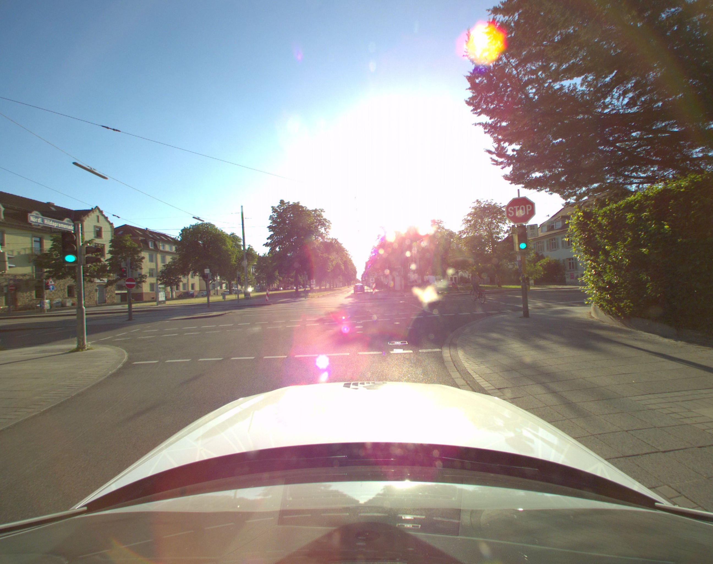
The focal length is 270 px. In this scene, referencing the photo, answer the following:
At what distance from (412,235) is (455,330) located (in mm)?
25334

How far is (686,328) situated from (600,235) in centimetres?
249

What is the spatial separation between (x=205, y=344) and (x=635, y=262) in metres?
10.5

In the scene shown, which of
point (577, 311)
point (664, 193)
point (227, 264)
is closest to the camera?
point (664, 193)

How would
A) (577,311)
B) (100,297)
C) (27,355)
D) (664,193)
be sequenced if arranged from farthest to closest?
(100,297) → (577,311) → (27,355) → (664,193)

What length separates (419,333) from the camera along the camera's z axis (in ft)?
25.7

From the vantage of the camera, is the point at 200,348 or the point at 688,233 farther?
the point at 200,348

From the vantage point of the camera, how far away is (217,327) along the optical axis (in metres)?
10.6

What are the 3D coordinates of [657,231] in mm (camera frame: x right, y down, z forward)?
(5413, -880, 4874)

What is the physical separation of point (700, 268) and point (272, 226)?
123 feet

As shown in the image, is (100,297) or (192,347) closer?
(192,347)

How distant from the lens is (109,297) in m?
49.8

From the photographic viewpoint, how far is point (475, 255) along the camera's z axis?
35302 mm

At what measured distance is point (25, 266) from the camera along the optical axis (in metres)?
37.6

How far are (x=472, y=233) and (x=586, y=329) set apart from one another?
30.4 meters

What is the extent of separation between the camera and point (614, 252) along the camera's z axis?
5935 millimetres

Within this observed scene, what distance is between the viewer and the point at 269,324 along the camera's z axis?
35.2ft

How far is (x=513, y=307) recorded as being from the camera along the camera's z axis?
41.4 feet

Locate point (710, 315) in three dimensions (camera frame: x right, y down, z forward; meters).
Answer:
(6.12, 0.60, 4.68)

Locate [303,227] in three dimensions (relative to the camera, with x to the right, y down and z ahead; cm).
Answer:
(-780, -694, 3580)

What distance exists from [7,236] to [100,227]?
13.4 m

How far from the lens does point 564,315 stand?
867 centimetres

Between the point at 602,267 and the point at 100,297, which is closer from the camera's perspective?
the point at 602,267
